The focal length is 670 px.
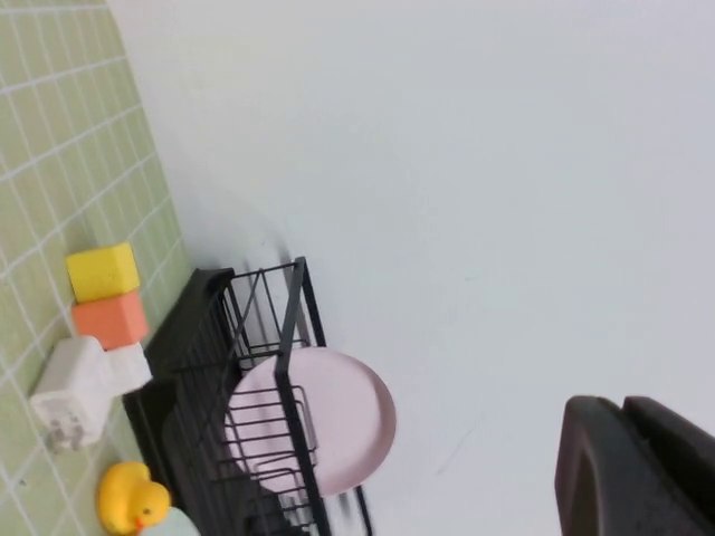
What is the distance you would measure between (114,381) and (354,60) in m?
0.44

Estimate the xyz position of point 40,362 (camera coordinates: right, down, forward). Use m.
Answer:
(-0.197, 0.053, 0.428)

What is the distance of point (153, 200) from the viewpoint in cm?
70.7

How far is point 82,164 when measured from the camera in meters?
0.55

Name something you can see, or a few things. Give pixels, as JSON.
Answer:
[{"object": "rack", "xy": [191, 347]}]

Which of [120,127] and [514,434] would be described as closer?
[120,127]

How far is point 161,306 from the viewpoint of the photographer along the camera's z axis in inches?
26.22

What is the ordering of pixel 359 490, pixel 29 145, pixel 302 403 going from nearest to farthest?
pixel 29 145, pixel 302 403, pixel 359 490

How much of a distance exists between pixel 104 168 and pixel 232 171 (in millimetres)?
196

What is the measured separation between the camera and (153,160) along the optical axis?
73.3 centimetres

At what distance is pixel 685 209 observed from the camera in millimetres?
809

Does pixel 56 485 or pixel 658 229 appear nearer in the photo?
pixel 56 485

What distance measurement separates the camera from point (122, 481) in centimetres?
46.8

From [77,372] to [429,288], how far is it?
0.49 metres

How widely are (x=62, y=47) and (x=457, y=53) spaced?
403 millimetres

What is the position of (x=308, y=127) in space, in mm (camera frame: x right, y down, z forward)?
(-50, -170, 761)

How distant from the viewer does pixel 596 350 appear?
2.825 ft

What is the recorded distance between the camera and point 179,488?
561 millimetres
